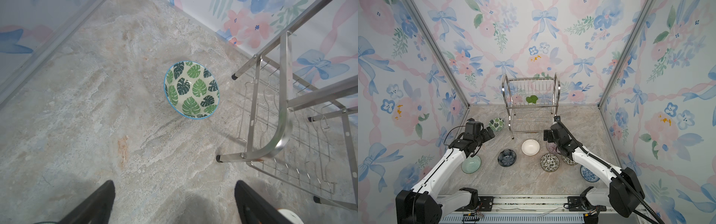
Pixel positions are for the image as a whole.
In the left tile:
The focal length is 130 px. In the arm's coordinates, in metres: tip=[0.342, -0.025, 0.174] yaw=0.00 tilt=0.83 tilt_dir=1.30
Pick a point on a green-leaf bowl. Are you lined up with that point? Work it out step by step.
Green-leaf bowl: pixel (191, 89)
Where the gripper would land, going straight down: (151, 170)
Gap right in the picture ≈ 0.085 m
Gap up in the picture ≈ 0.171 m
Picture right, in the arm's axes = (cos(yaw), sin(yaw)) = (cos(0.00), sin(0.00)) = (1.000, 0.000)
Picture up, in the arm's axes = (-sin(yaw), cos(yaw)) = (0.000, 1.000)
Move = gap right · picture right + gap up · picture up = 0.085 · (1.000, 0.000) + 0.171 · (0.000, 1.000) = (0.085, 0.171) m
Goal = tip + move = (0.342, -0.025) + (0.085, 0.171) = (0.427, 0.146) m
Length of the move = √(0.085² + 0.171²) = 0.191 m
Lined up (within 0.02 m)? 0.191 ≥ 0.02, so no
